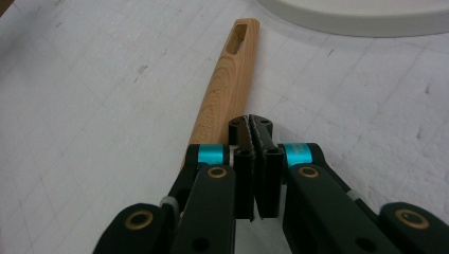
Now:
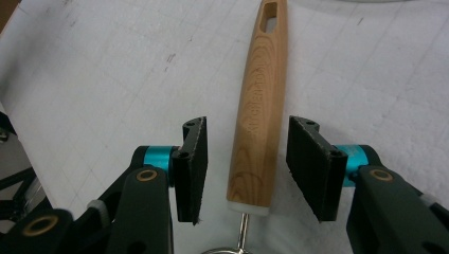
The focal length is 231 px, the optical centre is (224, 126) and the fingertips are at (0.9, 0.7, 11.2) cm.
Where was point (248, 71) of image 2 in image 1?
[207, 92]
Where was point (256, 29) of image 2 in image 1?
[224, 49]
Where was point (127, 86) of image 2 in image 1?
[96, 93]
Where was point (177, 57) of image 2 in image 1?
[148, 69]
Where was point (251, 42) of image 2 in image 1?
[217, 62]
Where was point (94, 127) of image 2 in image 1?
[55, 132]
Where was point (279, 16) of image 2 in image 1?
[246, 38]
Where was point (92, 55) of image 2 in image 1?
[69, 58]
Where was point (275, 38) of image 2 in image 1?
[238, 60]
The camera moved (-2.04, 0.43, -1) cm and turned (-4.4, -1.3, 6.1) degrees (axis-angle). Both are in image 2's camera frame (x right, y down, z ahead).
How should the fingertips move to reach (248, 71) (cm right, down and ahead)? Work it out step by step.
Match in image 1: (207, 92)
Lens distortion: small
Corrected for the turn = (207, 92) rotated by (4.4, 1.3, -6.1) degrees = (208, 75)
Disparity in x = 208 - 248 = -40 px
Pixels from centre = 208 - 224 = -16 px
Depth = (focal length × move right - pixels from centre × move ahead) / disparity = (231 × (-2.04) - (-16) × (-1)) / (-40) = (-471.24 - 16) / (-40) = -487.24 / (-40) = 12.2 cm
Right of the camera = (x - centre x) × depth / focal length = (248 - 224) × 12.2 / 231 = 1.3 cm
Down from the camera = (y - centre y) × depth / focal length = (71 - 126) × 12.2 / 231 = -2.9 cm
Offset = (right, down, depth) - fingertips = (1.3, -2.9, 12.2) - (0.9, 0.7, 11.2) = (0.4, -3.6, 1.0) cm
Between the fingers? no
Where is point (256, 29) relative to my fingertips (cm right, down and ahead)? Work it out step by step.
Match in image 1: (224, 49)
Lens distortion: small
Corrected for the turn = (224, 49) rotated by (4.4, 1.3, -6.1) degrees = (220, 29)
Disparity in x = 220 - 256 = -36 px
Pixels from centre = 220 - 224 = -4 px
Depth = (focal length × move right - pixels from centre × move ahead) / disparity = (231 × (-2.04) - (-4) × (-1)) / (-36) = (-471.24 - 4) / (-36) = -475.24 / (-36) = 13.2 cm
Right of the camera = (x - centre x) × depth / focal length = (256 - 224) × 13.2 / 231 = 1.8 cm
Down from the camera = (y - centre y) × depth / focal length = (29 - 126) × 13.2 / 231 = -5.5 cm
Offset = (right, down, depth) - fingertips = (1.8, -5.5, 13.2) - (0.9, 0.7, 11.2) = (0.9, -6.2, 2.0) cm
Between the fingers? no
